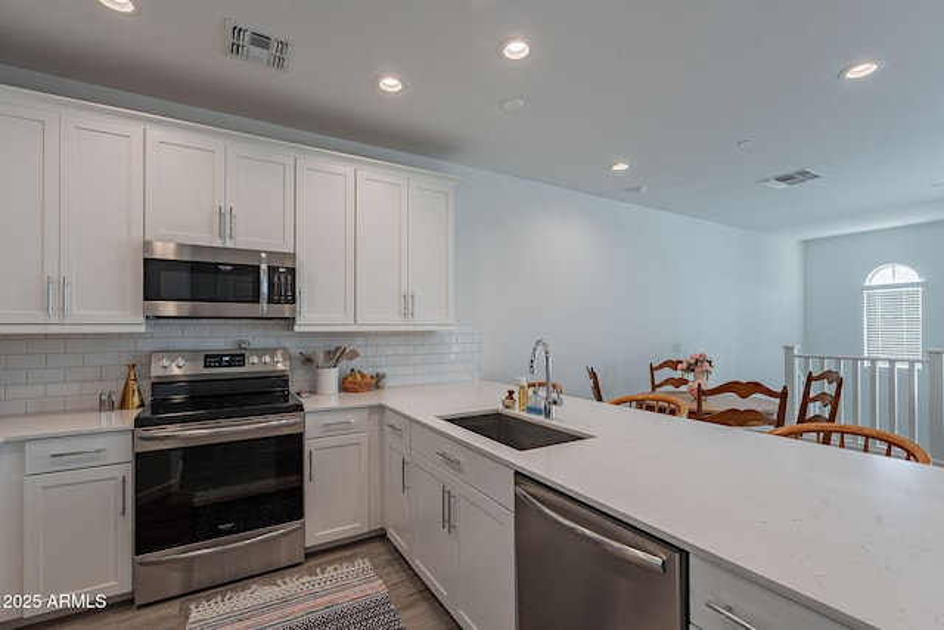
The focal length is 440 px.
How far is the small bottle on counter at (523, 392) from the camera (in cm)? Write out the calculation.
Endpoints: (522, 376), (522, 411)
True span ≈ 18.6 cm
Span in pixels = 411 − 376 = 35 px
Depth = focal length × true span ÷ span in pixels = 440 × 18.6 ÷ 35 = 233.8 cm
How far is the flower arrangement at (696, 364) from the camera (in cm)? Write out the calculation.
Endpoints: (679, 363), (713, 363)
True span ≈ 27.5 cm
Span in pixels = 713 − 679 = 34 px
Depth = focal length × true span ÷ span in pixels = 440 × 27.5 ÷ 34 = 355.9 cm
